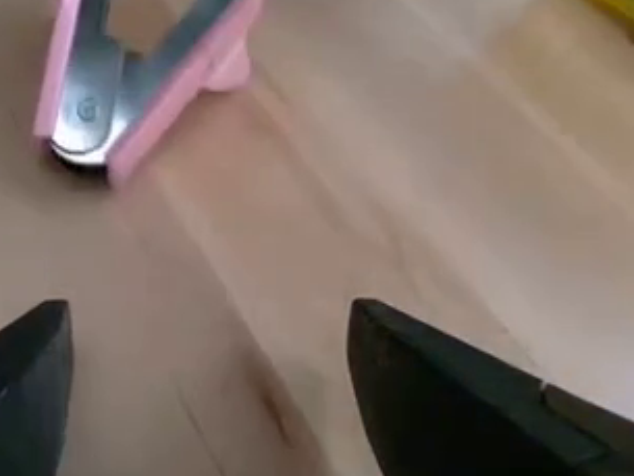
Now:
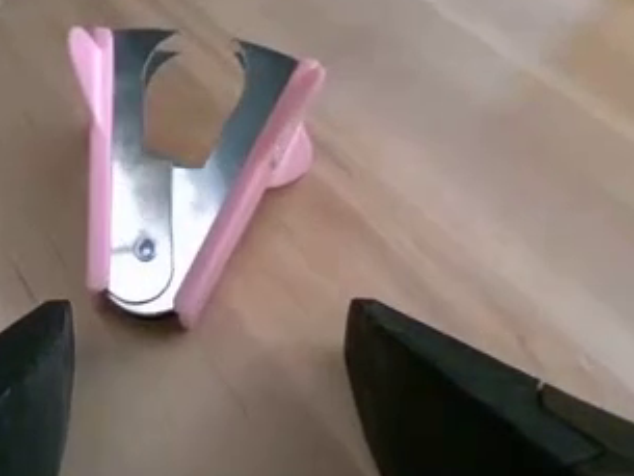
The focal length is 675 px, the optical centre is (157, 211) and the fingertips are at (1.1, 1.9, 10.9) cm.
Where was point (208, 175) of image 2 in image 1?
[154, 63]
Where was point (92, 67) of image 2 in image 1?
out of view
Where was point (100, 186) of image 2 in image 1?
[58, 53]
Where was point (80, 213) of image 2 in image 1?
[36, 76]
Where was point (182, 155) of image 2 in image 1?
[134, 44]
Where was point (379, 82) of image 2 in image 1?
[321, 29]
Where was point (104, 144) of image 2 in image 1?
[69, 15]
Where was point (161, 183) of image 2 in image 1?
[111, 63]
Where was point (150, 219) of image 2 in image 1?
[97, 89]
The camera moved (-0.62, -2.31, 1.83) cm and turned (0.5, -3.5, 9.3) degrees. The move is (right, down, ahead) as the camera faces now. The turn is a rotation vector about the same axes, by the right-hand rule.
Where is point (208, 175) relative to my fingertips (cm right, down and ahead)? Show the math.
Match in image 1: (154, 63)
Lens distortion: small
With the camera's turn undone = (154, 63) rotated by (-0.5, 3.5, -9.3) degrees = (172, 68)
Disparity in y = 68 - 175 = -107 px
Pixels from centre = 68 - 211 = -143 px
Depth = (focal length * move down - pixels from centre * move ahead) / disparity = (675 * (-2.31) - (-143) * 1.83) / (-107) = (-1559.25 - (-261.69)) / (-107) = -1297.56 / (-107) = 12.1 cm
Right of the camera = (x - centre x) * depth / focal length = (208 - 157) * 12.1 / 675 = 0.9 cm
Down from the camera = (y - centre y) * depth / focal length = (175 - 211) * 12.1 / 675 = -0.6 cm
From the fingertips = (right, down, depth) - fingertips = (0.9, -0.6, 12.1) - (1.1, 1.9, 10.9) = (-0.2, -2.5, 1.2) cm
Would the fingertips close on that exact spot? no
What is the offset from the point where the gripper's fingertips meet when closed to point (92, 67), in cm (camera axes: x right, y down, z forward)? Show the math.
Match in image 1: out of view, so can't triangulate
Estimated depth ≈ 12.6 cm
Right of the camera = (x - centre x) * depth / focal length = (92 - 157) * 12.6 / 675 = -1.2 cm
Down from the camera = (y - centre y) * depth / focal length = (67 - 211) * 12.6 / 675 = -2.7 cm
From the fingertips = (right, down, depth) - fingertips = (-1.2, -2.7, 12.6) - (1.1, 1.9, 10.9) = (-2.3, -4.6, 1.7) cm
Would the fingertips close on that exact spot? no
